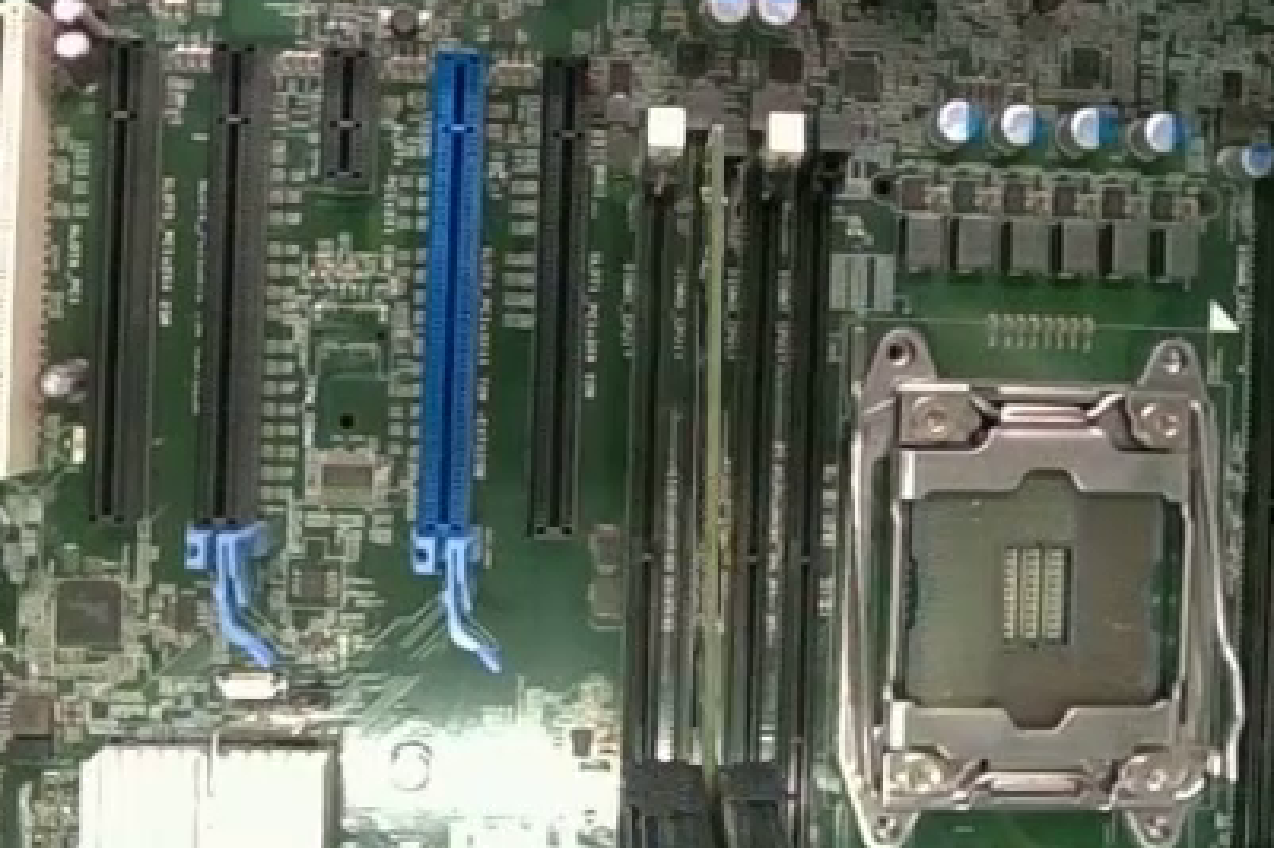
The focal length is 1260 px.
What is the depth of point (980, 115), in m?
0.25
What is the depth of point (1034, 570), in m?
0.25
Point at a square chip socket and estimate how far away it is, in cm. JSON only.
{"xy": [1034, 605], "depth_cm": 24.9}
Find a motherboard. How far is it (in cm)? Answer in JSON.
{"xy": [497, 328], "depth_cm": 24.4}
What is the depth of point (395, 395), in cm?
24.2
